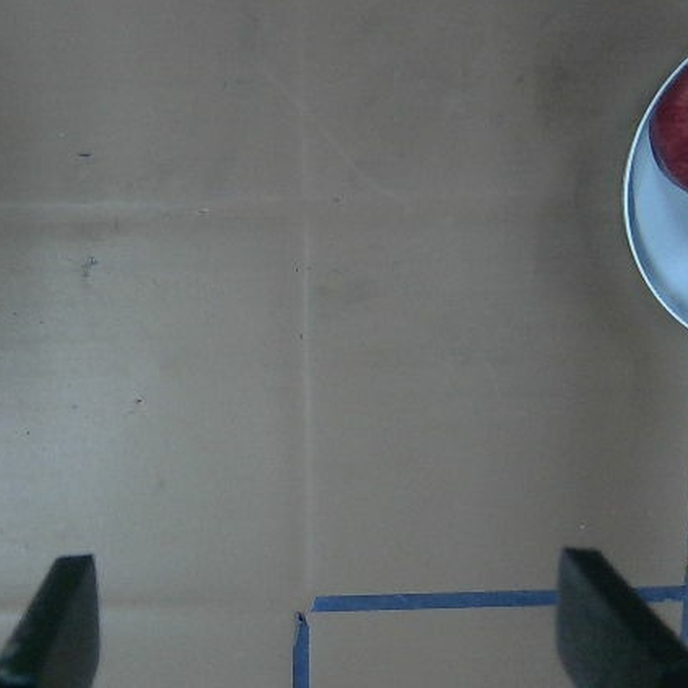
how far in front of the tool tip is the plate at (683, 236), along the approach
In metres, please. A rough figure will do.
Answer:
approx. 0.26 m
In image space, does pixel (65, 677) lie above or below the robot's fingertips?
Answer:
below
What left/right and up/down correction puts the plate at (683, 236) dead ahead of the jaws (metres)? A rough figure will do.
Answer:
right: 0.21 m, up: 0.07 m
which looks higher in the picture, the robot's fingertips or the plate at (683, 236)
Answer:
the plate at (683, 236)
